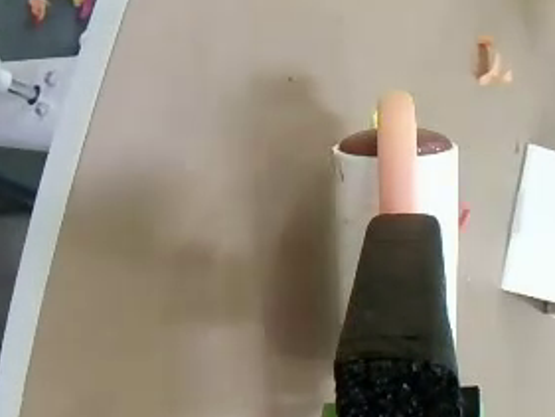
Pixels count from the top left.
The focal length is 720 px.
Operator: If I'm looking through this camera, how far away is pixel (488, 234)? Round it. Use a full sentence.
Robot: The distance from the camera to pixel (488, 234) is 43 centimetres.
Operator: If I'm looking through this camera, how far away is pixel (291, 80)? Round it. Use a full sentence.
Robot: The distance from the camera to pixel (291, 80) is 26 centimetres.
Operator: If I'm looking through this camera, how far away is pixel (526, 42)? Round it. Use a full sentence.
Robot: The distance from the camera to pixel (526, 42) is 45 centimetres.
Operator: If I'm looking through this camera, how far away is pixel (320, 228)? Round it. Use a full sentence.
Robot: The distance from the camera to pixel (320, 228) is 28 centimetres.
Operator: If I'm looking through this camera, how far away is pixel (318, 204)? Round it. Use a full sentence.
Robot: The distance from the camera to pixel (318, 204) is 28 centimetres.
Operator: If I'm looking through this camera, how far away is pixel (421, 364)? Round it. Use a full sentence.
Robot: The distance from the camera to pixel (421, 364) is 10 centimetres.
